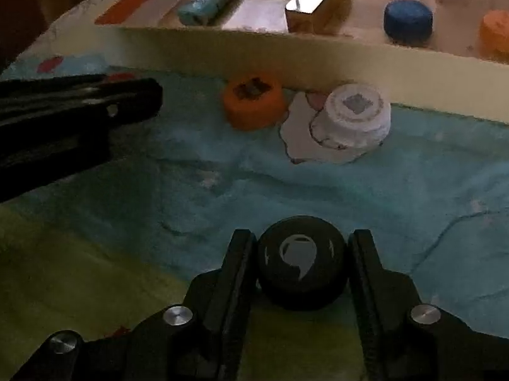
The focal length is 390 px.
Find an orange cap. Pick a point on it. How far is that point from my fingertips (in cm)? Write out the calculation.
Where the fingertips would meet: pixel (308, 247), depth ≈ 12.9 cm
Orange cap: pixel (254, 99), depth ≈ 17.9 cm
Ahead = object depth - fingertip depth = 17.9 - 12.9 = 5.0 cm
Right of the fingertips ≈ -2.5 cm
Down from the fingertips ≈ -5.5 cm
Straight-line distance = sqrt(ahead^2 + right^2 + down^2) = sqrt(5.0^2 + (-2.5)^2 + (-5.5)^2) = 7.8 cm
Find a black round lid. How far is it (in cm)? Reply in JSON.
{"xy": [299, 255], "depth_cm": 11.4}
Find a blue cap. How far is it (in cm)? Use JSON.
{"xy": [408, 17], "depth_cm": 21.1}
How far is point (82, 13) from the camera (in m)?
0.291
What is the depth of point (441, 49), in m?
0.210
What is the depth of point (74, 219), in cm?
15.1
